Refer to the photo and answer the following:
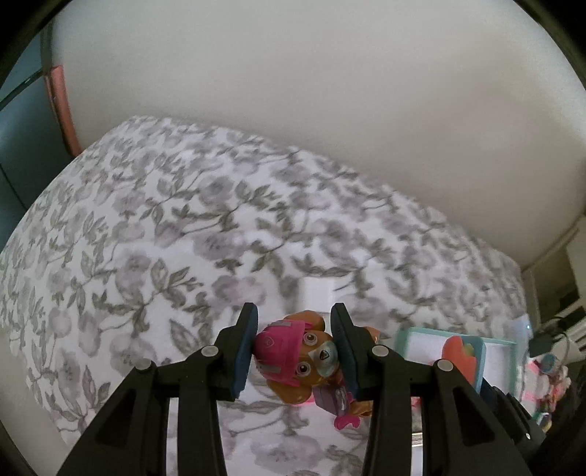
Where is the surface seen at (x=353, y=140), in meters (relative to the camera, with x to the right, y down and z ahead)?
(0.129, -0.234, 0.420)

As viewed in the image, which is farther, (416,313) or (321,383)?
(416,313)

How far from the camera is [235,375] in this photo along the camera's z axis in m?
0.069

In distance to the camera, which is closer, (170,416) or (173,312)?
(170,416)

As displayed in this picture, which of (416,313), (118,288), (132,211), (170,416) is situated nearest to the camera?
(170,416)

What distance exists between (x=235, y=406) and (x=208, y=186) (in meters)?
0.330

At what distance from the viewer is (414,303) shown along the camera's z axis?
28.7 cm

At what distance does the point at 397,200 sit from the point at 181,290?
0.406 m

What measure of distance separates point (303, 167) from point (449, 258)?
0.328 meters

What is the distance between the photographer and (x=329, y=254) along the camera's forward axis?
0.314 metres

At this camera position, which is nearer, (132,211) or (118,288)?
(118,288)

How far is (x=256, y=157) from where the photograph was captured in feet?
1.346

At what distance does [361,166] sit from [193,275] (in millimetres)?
403

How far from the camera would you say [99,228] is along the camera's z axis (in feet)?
0.905

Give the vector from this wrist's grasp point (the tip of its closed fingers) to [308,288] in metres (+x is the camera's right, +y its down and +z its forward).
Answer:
(0.019, 0.007, 0.124)

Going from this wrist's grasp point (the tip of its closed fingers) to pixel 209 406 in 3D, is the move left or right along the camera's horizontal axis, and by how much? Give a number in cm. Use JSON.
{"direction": "left", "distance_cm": 2.4}

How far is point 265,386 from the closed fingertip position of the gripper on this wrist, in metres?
0.141

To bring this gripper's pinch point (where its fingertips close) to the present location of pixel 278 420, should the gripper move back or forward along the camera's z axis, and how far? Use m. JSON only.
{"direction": "forward", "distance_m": 0.062}

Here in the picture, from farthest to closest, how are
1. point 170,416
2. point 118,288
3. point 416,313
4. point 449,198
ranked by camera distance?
1. point 449,198
2. point 416,313
3. point 118,288
4. point 170,416

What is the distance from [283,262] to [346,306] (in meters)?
0.100

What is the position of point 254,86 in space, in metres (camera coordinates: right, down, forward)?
(-0.083, -0.363, 0.392)

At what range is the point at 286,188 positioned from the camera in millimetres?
375

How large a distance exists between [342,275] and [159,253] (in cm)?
25.5

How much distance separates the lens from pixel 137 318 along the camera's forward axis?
0.730ft

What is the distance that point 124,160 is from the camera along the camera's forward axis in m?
0.371

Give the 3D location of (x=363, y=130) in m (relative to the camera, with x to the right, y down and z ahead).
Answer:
(0.147, -0.248, 0.398)

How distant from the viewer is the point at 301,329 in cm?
9.4
